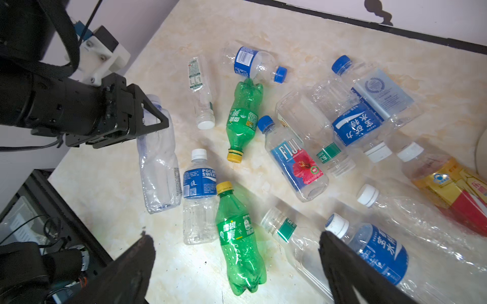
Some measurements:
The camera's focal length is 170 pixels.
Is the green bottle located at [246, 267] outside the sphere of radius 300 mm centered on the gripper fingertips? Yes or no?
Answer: no
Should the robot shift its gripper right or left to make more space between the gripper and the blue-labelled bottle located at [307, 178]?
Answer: left
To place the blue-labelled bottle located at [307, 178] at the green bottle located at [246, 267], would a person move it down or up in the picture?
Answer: down
